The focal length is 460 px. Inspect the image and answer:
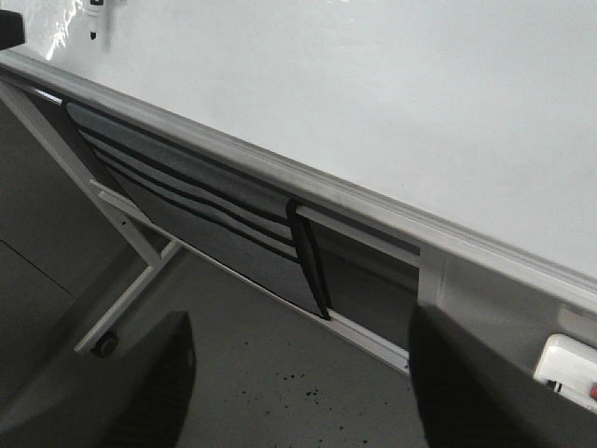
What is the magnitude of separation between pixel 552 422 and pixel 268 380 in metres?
1.088

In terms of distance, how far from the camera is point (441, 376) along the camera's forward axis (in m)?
0.094

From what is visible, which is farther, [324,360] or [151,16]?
[324,360]

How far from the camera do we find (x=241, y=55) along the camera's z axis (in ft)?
1.097

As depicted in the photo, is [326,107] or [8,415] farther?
[8,415]

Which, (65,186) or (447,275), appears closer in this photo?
(447,275)

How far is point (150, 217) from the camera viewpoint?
31.77 inches

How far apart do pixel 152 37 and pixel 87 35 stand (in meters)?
0.090

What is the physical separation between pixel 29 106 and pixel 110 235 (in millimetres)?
483

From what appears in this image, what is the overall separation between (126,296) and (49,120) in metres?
0.578

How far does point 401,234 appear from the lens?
302mm

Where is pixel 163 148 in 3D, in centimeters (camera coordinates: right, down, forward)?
(-16.0, -7.5, 52.9)

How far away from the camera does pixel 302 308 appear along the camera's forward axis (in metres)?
0.699

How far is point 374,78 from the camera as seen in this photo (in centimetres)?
28.1

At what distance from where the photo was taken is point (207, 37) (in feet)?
1.139

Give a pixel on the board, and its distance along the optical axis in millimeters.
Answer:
(373,84), 283 millimeters

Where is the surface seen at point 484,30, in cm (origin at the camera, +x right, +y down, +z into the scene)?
(9.4, -9.5, 23.9)

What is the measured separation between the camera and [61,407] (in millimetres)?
72

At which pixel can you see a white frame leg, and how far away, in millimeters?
(121, 308), 1213 millimeters
